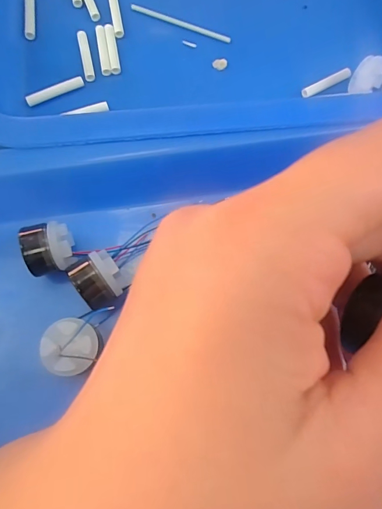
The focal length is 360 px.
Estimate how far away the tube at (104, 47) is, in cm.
19.4
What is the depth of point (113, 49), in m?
0.192
